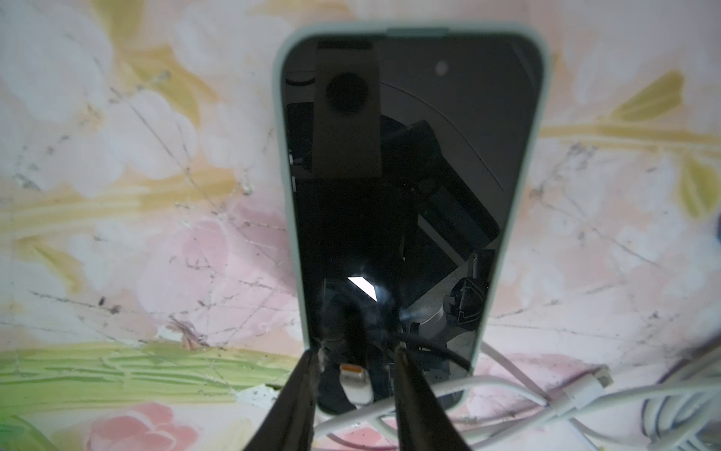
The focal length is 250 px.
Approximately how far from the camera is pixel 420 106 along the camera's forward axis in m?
0.068

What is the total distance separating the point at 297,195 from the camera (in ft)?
0.252

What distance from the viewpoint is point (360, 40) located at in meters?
0.062

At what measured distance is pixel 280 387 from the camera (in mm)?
128

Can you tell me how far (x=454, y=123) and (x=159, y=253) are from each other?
11.1 centimetres

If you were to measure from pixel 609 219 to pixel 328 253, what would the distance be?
109 mm

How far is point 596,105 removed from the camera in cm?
8.1

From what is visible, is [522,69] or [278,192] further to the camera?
[278,192]

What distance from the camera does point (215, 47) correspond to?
71mm

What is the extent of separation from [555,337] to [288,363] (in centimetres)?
13.0

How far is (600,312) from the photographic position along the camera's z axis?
11.7cm

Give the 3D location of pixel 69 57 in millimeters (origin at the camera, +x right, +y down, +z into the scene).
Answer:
(-80, -42, 71)

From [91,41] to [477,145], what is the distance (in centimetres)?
11.1

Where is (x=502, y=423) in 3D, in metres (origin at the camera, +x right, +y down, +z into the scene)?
(0.084, 0.109, 0.145)

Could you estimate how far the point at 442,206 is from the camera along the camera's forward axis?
0.262 feet

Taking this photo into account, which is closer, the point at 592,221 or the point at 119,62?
the point at 119,62

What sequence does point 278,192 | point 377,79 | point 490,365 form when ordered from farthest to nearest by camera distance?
point 490,365
point 278,192
point 377,79

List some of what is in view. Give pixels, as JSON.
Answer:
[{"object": "pale green case", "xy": [542, 83]}, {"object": "charging cable", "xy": [357, 380]}]
